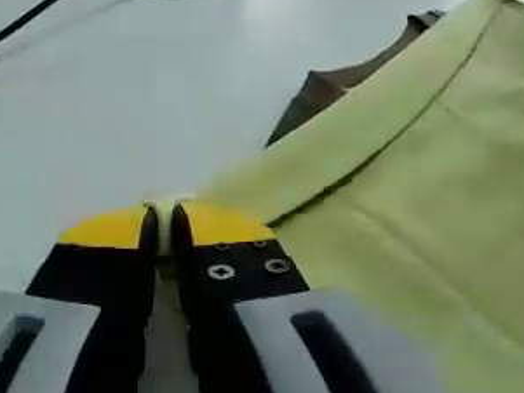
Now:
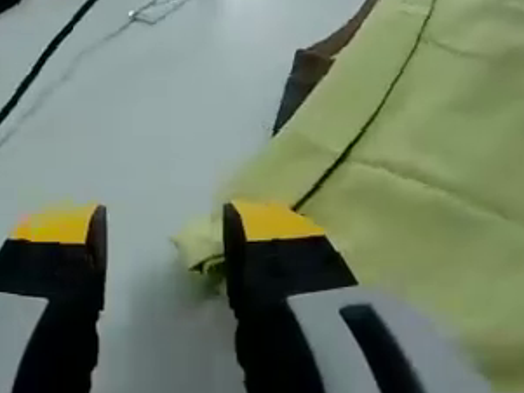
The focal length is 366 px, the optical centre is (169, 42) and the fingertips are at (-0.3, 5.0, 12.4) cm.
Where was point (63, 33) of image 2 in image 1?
out of view
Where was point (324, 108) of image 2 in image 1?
[323, 137]
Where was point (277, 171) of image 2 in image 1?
[261, 182]
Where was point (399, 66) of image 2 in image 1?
[405, 122]
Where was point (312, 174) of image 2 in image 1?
[295, 197]
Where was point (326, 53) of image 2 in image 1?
[339, 83]
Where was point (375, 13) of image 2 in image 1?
[395, 62]
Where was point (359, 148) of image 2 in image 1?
[347, 188]
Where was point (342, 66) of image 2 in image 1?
[350, 102]
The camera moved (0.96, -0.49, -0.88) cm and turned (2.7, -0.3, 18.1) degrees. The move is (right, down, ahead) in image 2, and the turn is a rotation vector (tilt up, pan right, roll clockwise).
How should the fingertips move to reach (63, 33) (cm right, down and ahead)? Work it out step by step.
Same point in image 1: out of view, so can't triangulate
Depth by eye ≈ 30.6 cm
Right of the camera ≈ -9.1 cm
Down from the camera ≈ -0.8 cm
From the fingertips = (right, down, depth) - fingertips = (-9.1, -0.8, 30.6) - (-0.3, 5.0, 12.4) = (-8.8, -5.8, 18.2) cm
If I closed now, would that point be between the fingertips? no
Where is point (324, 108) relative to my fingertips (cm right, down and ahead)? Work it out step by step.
Same point in image 1: (323, 137)
Lens distortion: too large to triangulate
Depth by eye ≈ 15.9 cm
Right of the camera ≈ 7.3 cm
Down from the camera ≈ 3.1 cm
From the fingertips = (right, down, depth) - fingertips = (7.3, 3.1, 15.9) - (-0.3, 5.0, 12.4) = (7.6, -1.9, 3.5) cm
If I closed now, would that point be between the fingertips? no
